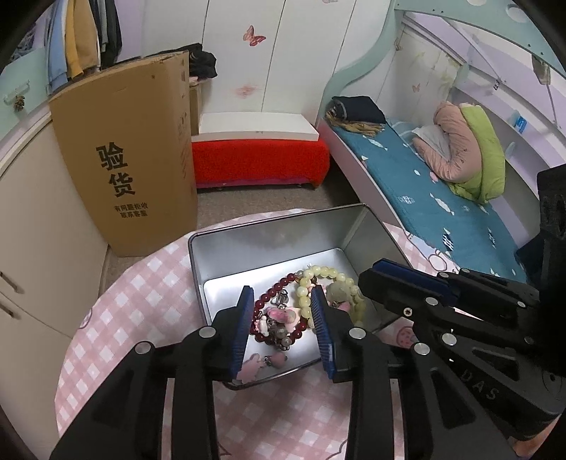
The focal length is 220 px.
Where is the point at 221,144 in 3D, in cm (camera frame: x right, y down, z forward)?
(-30.9, -45.6, 97.6)

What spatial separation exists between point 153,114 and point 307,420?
0.698 m

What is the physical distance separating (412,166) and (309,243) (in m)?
1.182

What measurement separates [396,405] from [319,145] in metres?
1.192

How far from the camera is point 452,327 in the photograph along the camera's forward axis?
7.4cm

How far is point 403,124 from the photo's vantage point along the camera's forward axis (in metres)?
1.330

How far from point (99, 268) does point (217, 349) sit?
1036 millimetres

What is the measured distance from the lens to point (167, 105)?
0.462m

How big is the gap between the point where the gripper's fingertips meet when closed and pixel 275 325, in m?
0.048

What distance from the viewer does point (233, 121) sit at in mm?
1070

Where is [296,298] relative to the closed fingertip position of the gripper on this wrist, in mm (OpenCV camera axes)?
(10, 17, 51)

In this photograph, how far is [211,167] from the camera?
3.468ft

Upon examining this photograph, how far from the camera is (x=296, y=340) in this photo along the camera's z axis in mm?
162

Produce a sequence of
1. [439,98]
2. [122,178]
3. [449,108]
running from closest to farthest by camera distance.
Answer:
[122,178] → [449,108] → [439,98]

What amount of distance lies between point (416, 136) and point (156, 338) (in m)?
1.619

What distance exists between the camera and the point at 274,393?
135 mm

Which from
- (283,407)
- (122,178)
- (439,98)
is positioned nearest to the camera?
(283,407)

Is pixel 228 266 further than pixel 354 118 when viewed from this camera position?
No

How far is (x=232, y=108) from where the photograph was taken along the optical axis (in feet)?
3.798

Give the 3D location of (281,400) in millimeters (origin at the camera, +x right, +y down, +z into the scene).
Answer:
(-2, 123, 131)

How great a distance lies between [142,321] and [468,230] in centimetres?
124.6

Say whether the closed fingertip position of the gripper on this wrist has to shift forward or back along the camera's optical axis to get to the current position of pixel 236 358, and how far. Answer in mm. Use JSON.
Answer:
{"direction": "back", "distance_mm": 59}

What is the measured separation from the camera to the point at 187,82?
61.7cm

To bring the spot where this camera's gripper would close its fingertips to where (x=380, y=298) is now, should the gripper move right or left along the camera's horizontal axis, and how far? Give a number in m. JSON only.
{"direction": "right", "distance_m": 0.056}

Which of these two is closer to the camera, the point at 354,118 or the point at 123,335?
the point at 123,335

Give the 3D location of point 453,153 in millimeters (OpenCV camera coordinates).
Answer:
(1024, -505, 957)

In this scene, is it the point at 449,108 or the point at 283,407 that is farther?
the point at 449,108
